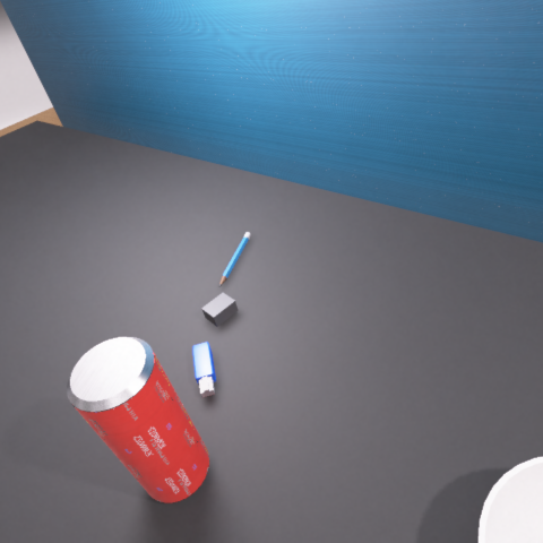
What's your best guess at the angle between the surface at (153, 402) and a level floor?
90°

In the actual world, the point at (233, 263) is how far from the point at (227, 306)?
0.083 meters

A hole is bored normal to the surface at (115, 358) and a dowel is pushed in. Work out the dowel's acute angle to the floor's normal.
0°

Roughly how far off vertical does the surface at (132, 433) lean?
0°

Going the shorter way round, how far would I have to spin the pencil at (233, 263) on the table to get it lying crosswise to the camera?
73°

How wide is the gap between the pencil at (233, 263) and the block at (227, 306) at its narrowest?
0.024 meters

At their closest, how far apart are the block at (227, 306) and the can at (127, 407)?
0.123 meters

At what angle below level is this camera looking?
40°

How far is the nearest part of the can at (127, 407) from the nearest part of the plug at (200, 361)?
0.037 meters

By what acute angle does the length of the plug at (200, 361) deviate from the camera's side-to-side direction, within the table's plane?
77°

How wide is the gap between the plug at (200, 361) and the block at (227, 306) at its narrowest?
0.030 meters

